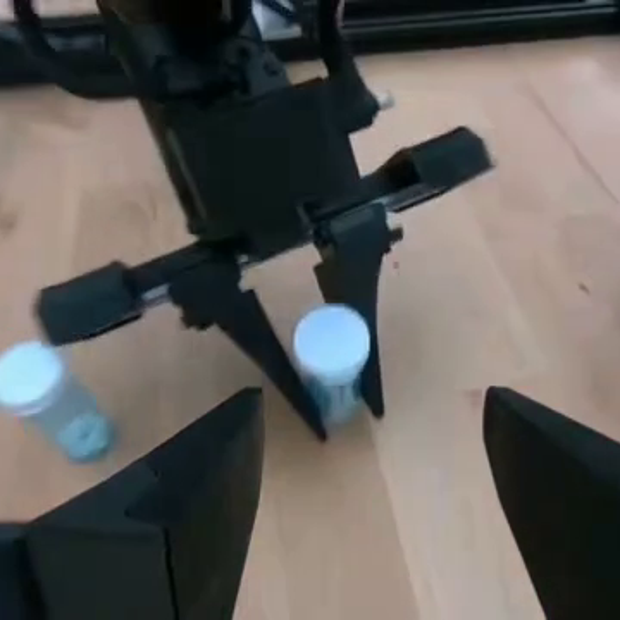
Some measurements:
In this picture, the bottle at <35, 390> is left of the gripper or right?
left
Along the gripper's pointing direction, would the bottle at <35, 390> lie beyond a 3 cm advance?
yes
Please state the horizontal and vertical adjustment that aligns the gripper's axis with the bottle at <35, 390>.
left by 10.8 cm, down by 3.6 cm
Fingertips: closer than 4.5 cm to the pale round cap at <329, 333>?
no
